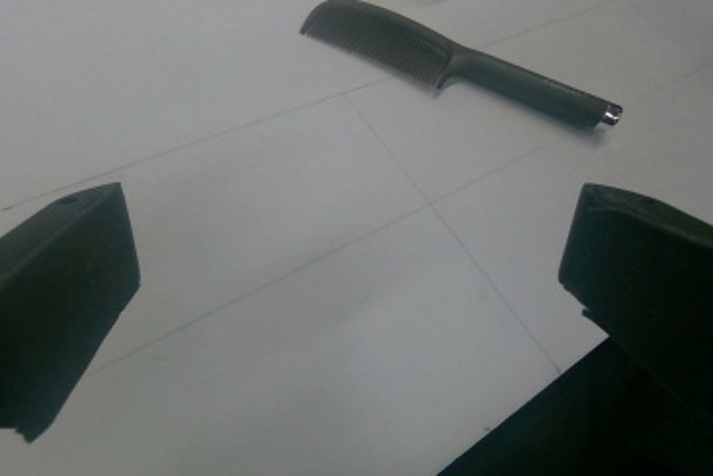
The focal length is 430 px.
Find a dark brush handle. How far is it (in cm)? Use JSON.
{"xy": [569, 104], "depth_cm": 27.9}
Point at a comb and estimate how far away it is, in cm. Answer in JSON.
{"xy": [353, 24], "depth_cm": 30.4}
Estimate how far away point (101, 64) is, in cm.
25.8
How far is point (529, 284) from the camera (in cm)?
23.1
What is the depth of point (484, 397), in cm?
19.9
